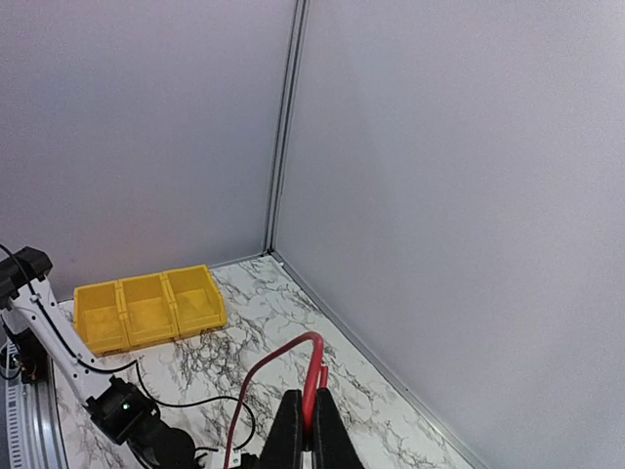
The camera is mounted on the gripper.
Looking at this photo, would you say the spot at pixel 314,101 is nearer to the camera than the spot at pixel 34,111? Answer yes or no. No
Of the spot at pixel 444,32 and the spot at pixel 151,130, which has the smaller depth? The spot at pixel 444,32
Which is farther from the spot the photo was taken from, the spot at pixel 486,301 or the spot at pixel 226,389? The spot at pixel 226,389
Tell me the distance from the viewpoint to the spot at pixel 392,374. Approximately 74.1 centimeters
